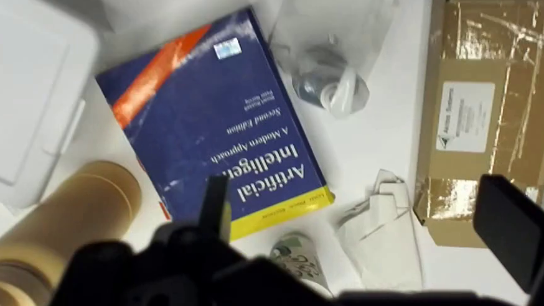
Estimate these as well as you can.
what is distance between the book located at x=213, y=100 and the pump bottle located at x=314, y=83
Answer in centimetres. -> About 11.1 cm.
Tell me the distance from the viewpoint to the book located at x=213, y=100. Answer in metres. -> About 0.494 m.
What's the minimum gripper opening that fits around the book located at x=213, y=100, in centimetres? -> About 18.4 cm.
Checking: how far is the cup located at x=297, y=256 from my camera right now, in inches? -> About 21.0 in.
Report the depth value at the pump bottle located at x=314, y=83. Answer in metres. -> About 0.472 m.
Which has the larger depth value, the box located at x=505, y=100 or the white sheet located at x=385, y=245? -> The white sheet.
